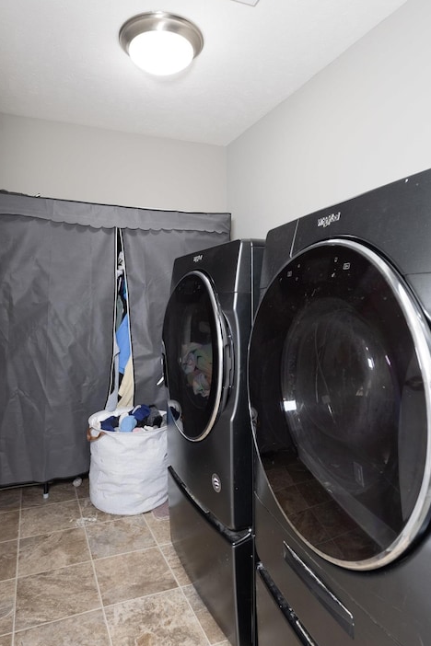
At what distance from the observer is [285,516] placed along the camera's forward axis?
1055mm

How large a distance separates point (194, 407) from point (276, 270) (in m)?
0.71

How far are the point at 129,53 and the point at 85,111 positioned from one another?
32.5 inches

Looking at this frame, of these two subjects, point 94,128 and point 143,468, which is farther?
point 94,128

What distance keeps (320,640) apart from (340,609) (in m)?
0.13

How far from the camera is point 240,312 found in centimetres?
140

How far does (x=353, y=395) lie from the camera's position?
0.84 m

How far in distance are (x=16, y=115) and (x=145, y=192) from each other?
0.95m

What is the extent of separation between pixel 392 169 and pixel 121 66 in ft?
4.67

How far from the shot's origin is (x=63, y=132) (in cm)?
270

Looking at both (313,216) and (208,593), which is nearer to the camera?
(313,216)

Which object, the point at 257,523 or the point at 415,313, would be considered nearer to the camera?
the point at 415,313

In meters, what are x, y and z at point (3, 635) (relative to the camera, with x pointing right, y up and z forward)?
(-0.75, -1.10, 1.52)

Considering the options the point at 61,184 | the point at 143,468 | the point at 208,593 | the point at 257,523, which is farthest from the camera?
the point at 61,184

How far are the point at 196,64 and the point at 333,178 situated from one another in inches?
35.3

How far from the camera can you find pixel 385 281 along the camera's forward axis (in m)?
0.73

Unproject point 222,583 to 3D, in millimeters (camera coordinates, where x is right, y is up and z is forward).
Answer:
(21, -897, 1494)

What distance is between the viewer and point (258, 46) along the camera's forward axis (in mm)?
1910

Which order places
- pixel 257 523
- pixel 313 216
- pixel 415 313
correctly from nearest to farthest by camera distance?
pixel 415 313 < pixel 313 216 < pixel 257 523

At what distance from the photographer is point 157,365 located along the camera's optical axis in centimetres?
264

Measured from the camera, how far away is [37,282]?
2348 millimetres

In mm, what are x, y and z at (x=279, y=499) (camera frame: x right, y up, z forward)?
(159, -439, 1080)

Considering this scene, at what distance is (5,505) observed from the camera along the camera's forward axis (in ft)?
7.86
